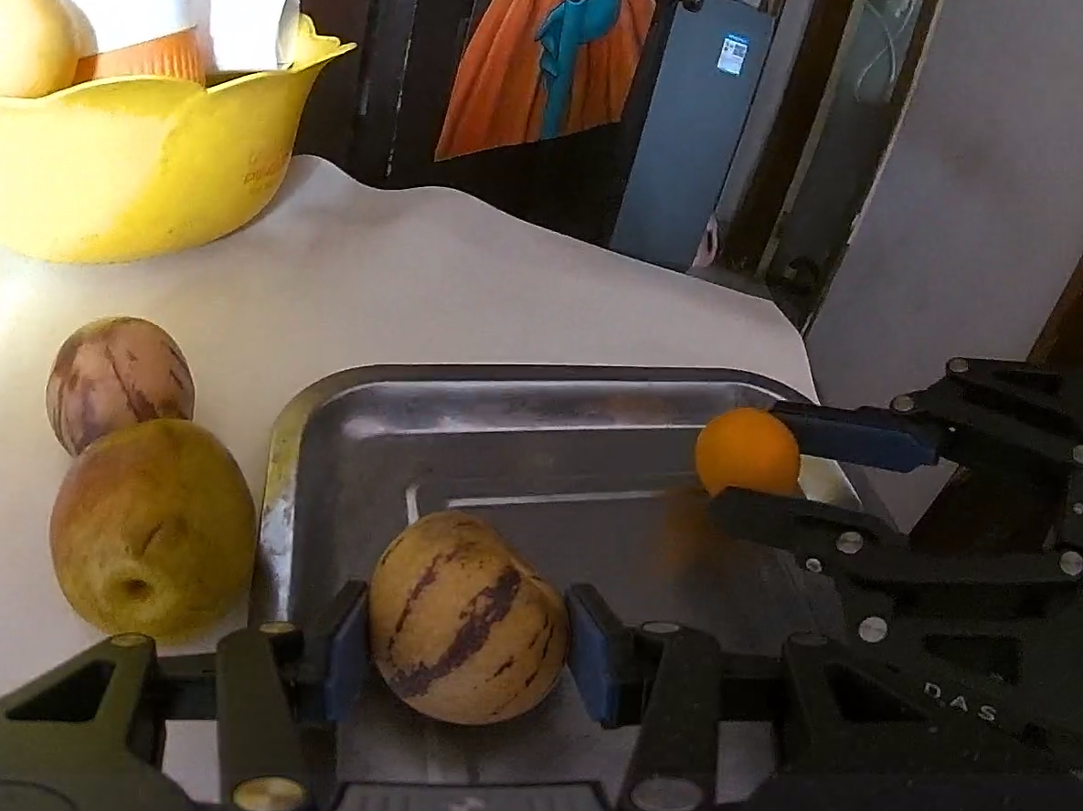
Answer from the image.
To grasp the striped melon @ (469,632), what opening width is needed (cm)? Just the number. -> 4.4
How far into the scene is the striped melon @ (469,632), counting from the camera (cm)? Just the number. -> 12.4
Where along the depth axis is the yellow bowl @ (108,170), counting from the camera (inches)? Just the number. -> 8.7
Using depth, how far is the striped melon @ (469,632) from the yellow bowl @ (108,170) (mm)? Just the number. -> 220
